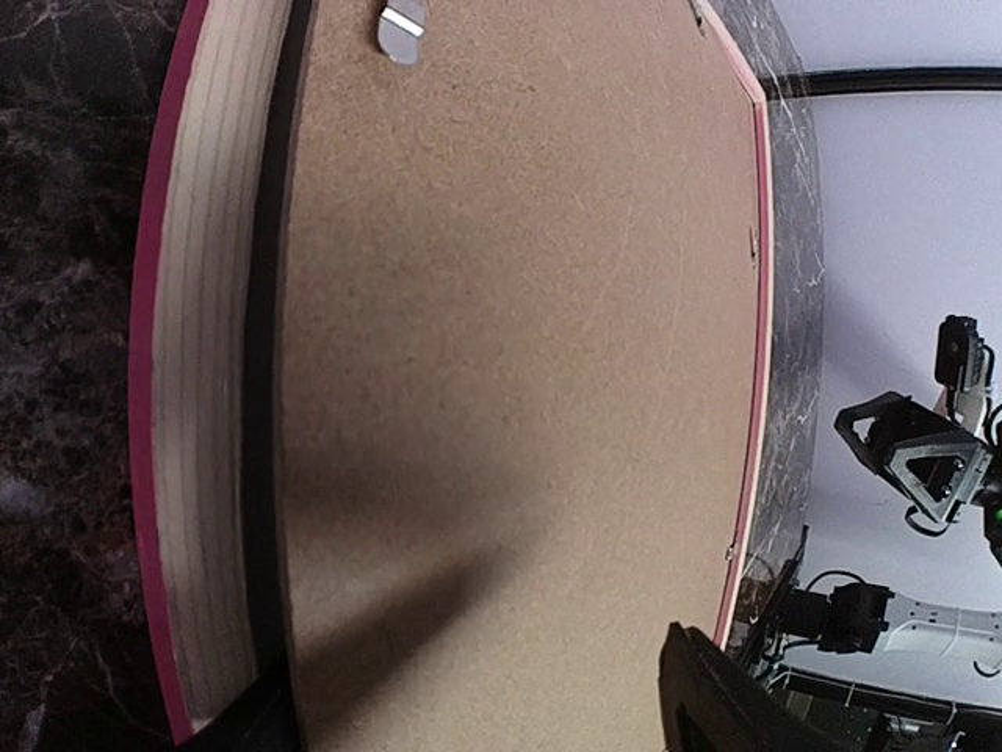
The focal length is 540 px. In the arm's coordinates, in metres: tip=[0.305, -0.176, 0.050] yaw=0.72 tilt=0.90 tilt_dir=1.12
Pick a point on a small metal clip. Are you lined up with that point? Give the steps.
Small metal clip: pixel (401, 19)
Where the gripper would land, going straight down: (433, 629)
Offset right in the image ≈ -0.006 m
Offset up in the image ≈ 0.122 m
Image right, in the arm's axes = (cos(yaw), sin(yaw)) = (cos(0.72), sin(0.72)) = (0.752, 0.659)
Image up, in the arm's axes = (-sin(yaw), cos(yaw)) = (-0.659, 0.752)
Move = offset right · image right + offset up · image up = -0.006 · (0.752, 0.659) + 0.122 · (-0.659, 0.752) = (-0.085, 0.088) m
Goal = tip + move = (0.305, -0.176) + (-0.085, 0.088) = (0.220, -0.088) m
Distance to move = √((-0.085)² + 0.088²) = 0.122 m
Lined up (within 0.02 m)? 0.122 ≥ 0.02, so no
